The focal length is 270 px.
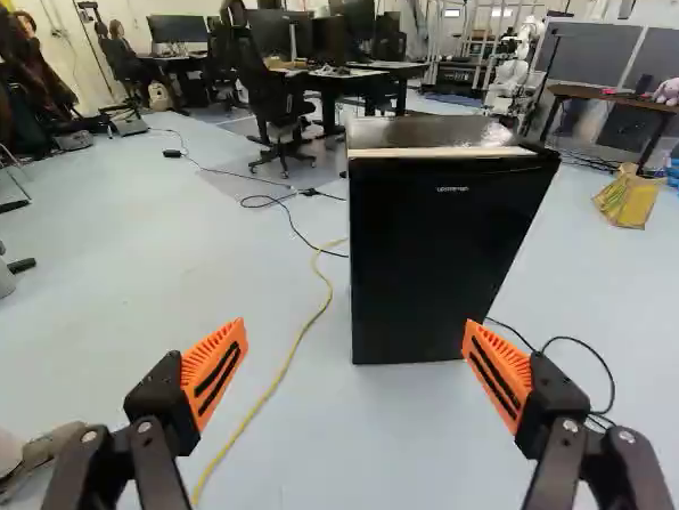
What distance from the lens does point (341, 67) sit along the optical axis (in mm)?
2166

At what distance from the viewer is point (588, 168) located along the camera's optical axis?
8.703ft

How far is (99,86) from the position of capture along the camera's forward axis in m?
5.12

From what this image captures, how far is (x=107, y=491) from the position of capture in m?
0.10

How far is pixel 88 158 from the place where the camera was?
10.612ft

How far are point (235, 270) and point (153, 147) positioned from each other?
112.63 inches

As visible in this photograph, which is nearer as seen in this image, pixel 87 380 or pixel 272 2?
pixel 87 380

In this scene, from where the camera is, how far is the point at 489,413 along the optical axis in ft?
2.88

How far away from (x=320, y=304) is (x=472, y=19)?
6844 mm

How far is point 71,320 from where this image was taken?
130.1cm

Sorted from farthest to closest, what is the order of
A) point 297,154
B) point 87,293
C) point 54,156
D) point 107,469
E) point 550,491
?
point 54,156, point 297,154, point 87,293, point 107,469, point 550,491

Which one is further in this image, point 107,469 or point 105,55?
point 105,55

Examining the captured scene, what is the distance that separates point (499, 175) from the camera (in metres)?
0.59

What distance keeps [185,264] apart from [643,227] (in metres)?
3.02

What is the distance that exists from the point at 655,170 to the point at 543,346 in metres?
2.65

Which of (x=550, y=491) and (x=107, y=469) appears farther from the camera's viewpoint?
(x=107, y=469)

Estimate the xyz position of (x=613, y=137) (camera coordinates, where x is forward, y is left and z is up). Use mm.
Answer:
(2580, -2758, 1187)

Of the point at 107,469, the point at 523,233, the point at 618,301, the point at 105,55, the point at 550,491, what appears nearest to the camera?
the point at 550,491

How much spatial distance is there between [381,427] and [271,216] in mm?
1567

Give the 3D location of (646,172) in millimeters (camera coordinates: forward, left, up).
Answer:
(2329, -2849, 768)

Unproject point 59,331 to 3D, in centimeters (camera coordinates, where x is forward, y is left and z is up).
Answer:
(125.0, 125.5, -34.4)

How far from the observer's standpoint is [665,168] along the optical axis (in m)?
2.29

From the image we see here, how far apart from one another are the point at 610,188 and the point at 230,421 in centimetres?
283.2
